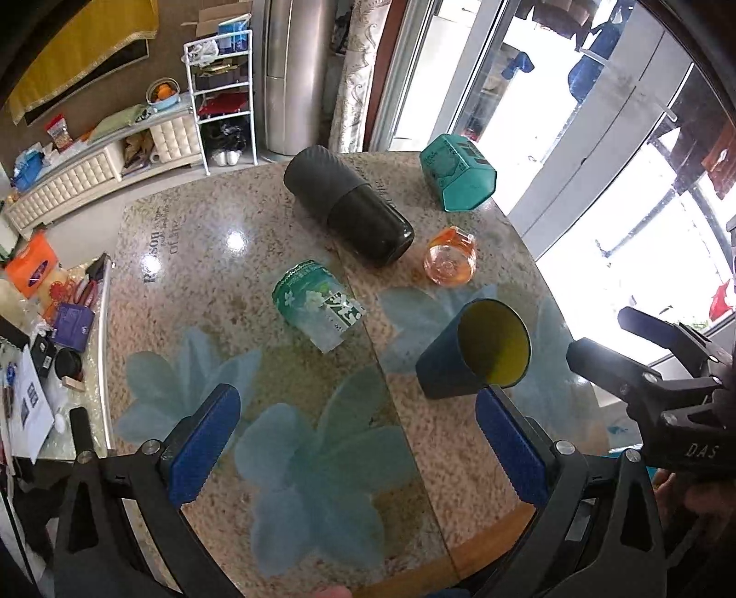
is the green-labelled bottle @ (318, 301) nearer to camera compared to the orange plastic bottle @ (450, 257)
Yes.

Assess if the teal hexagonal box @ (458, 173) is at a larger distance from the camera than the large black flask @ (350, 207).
Yes.

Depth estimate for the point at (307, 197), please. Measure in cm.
32.6 centimetres.

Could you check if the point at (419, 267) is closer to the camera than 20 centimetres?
No.

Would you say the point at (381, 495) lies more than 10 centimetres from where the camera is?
Yes.

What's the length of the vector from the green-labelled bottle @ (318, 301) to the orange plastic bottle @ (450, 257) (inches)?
6.5 inches.

